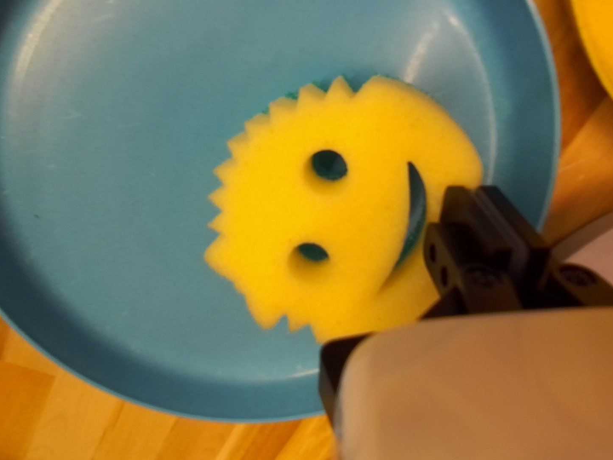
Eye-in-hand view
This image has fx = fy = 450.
the blue plate at (75, 159) depth from viewpoint: 189 millimetres.
the yellow sponge at (317, 211) depth from viewpoint: 163 millimetres.
the surface at (546, 222) depth from viewpoint: 233 millimetres.
the surface at (547, 162) depth from viewpoint: 192 millimetres.
the surface at (316, 147) depth from viewpoint: 157 millimetres.
the surface at (70, 384) depth from viewpoint: 246 millimetres.
depth of the surface at (436, 51): 187 millimetres.
distance from the blue plate at (75, 159) to the surface at (547, 162): 199 millimetres.
